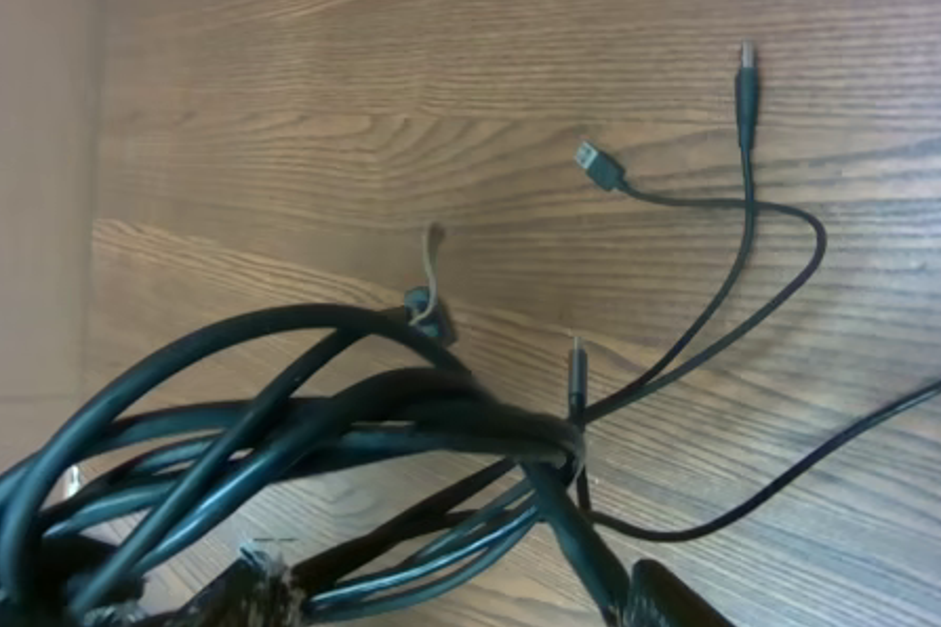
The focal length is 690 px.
- State the gripper-frame displacement from the fingertips to the small plug at pixel column 594, row 163. In m, please. Round it.
- right: 0.07 m, up: 0.00 m and forward: 0.33 m
